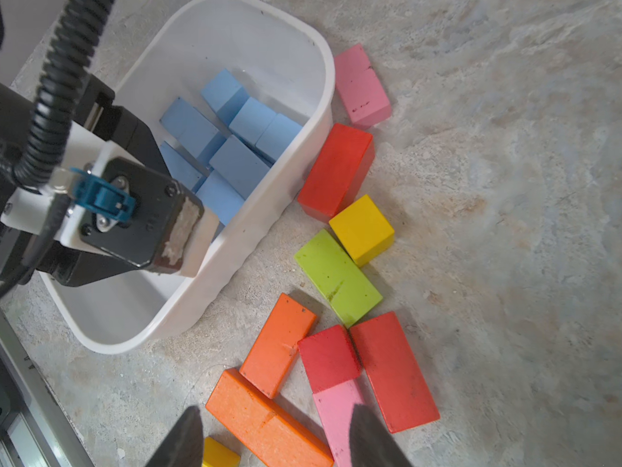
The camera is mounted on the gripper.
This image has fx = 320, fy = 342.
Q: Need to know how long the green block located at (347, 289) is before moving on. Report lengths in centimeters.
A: ~5.9 centimeters.
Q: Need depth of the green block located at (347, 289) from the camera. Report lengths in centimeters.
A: ~21.1 centimeters.
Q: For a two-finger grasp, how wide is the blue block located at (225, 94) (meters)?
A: ~0.036 meters.
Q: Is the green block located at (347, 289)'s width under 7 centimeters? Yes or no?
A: Yes.
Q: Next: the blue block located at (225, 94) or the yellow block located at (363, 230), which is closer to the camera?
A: The yellow block.
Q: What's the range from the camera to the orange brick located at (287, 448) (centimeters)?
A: ~20.1 centimeters.
